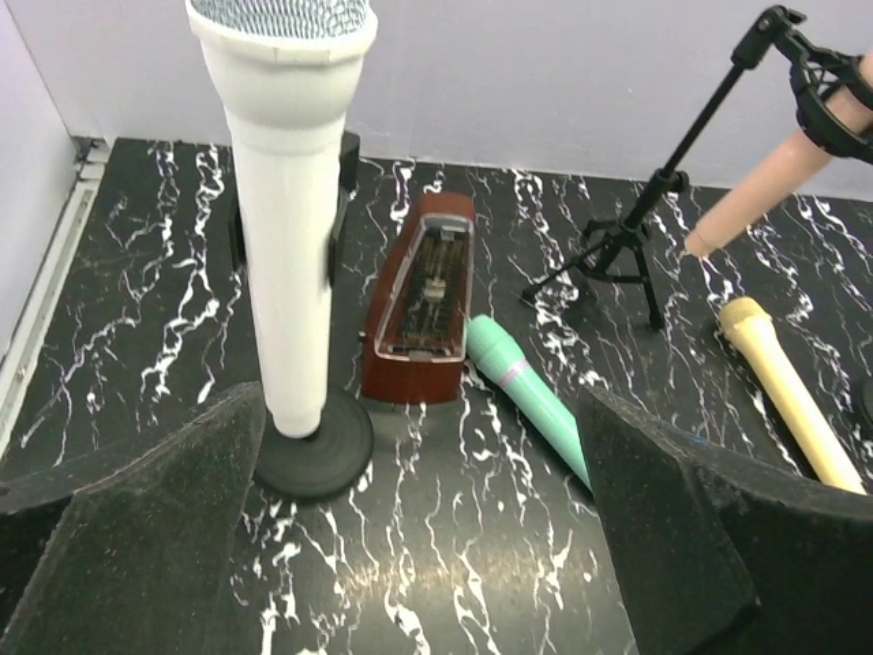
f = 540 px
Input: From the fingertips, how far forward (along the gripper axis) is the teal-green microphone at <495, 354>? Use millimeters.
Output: about 227 mm
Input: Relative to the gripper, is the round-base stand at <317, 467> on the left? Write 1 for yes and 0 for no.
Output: 1
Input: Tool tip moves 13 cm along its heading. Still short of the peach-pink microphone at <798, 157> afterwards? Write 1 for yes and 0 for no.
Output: 1
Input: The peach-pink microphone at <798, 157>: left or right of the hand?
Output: right
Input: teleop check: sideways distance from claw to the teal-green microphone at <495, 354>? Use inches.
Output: right by 2.6 in
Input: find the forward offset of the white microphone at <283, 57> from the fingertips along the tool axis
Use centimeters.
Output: about 5.3 cm
